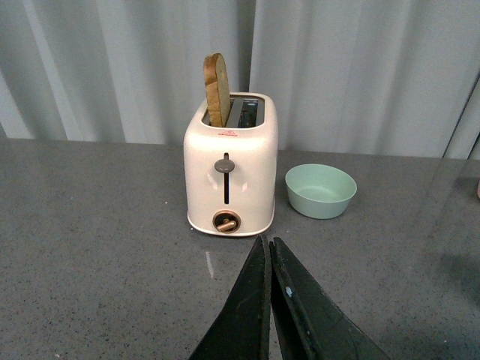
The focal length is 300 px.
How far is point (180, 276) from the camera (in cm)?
39.1
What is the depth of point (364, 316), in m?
0.344
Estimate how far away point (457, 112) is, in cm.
63.2
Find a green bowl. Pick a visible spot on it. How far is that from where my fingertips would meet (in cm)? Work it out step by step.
Where the fingertips would meet: at (265, 247), depth ≈ 10.2 cm
Green bowl: at (322, 190), depth ≈ 56.1 cm
Ahead = object depth - fingertip depth = 56.1 - 10.2 = 45.9 cm
Right of the fingertips ≈ 14.7 cm
Down from the fingertips ≈ -0.9 cm
Distance = √(ahead² + right² + down²) = √(45.9² + 14.7² + (-0.9)²) = 48.2 cm
